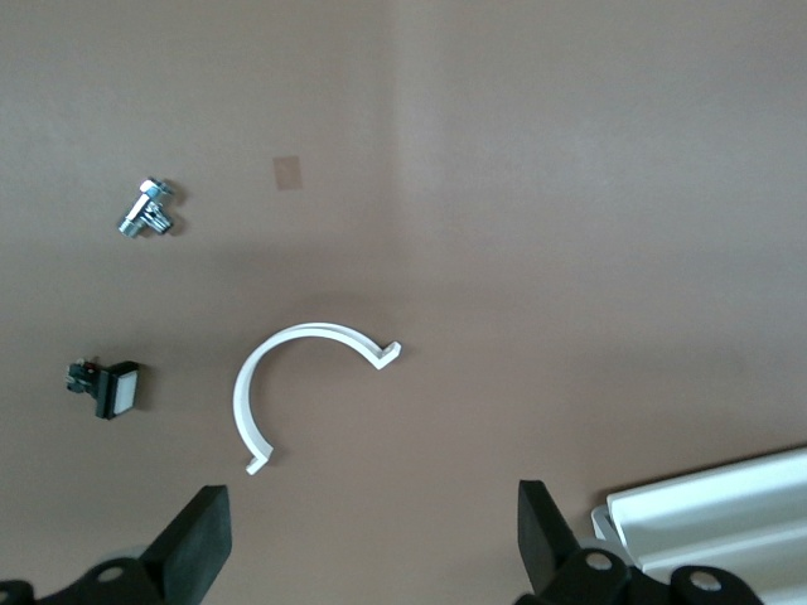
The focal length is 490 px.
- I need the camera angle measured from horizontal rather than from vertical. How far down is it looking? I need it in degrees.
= 78
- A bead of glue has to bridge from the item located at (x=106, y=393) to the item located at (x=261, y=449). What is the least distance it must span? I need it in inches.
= 3.9
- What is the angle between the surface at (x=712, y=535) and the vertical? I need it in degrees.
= 24
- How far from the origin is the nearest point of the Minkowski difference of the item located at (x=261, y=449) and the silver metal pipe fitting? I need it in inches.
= 5.3
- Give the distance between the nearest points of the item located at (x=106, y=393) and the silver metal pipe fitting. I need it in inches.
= 4.8
